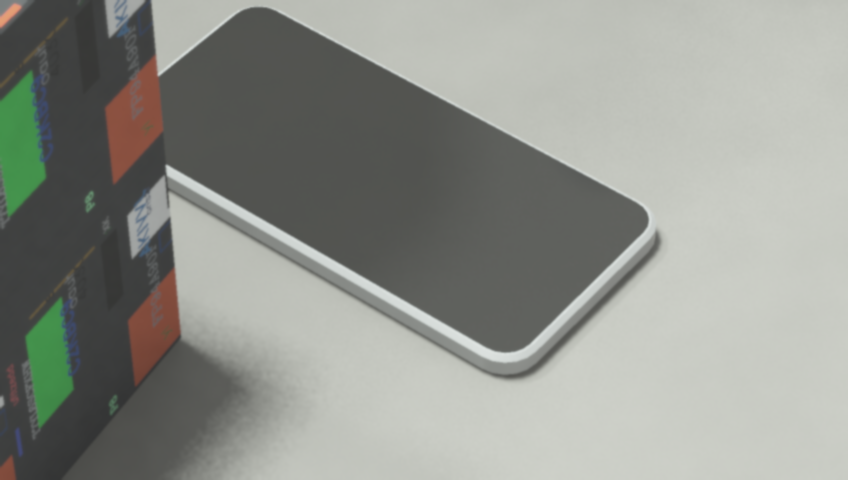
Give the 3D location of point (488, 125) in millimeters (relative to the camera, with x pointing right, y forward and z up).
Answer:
(19, 859, 34)

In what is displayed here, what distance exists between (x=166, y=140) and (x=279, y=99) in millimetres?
37

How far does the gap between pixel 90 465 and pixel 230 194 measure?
10.0 centimetres

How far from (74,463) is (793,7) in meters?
0.278

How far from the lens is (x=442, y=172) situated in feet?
2.773

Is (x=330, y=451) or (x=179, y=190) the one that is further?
(x=179, y=190)

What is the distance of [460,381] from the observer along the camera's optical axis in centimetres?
80.0

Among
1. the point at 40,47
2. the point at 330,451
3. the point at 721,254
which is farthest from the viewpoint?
the point at 721,254

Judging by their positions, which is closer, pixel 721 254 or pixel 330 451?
pixel 330 451

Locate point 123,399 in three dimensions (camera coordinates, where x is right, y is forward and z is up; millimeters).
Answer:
(-81, 791, -43)

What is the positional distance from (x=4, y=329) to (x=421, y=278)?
14.3 cm

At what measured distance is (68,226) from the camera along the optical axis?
0.726 m

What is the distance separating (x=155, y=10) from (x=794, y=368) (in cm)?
23.7

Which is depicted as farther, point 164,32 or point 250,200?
point 164,32

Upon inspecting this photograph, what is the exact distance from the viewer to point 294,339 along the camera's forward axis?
811 millimetres

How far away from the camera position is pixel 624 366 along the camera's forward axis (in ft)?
2.638

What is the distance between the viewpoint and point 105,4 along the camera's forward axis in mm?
702

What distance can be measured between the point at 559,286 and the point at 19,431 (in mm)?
161

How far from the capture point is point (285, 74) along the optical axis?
0.874 meters

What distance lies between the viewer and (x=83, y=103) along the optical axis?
710 millimetres

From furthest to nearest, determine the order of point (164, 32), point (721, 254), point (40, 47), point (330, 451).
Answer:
point (164, 32)
point (721, 254)
point (330, 451)
point (40, 47)

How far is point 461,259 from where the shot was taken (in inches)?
32.32

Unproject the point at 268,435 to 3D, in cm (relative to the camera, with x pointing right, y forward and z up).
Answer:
(-4.2, 78.7, -5.3)
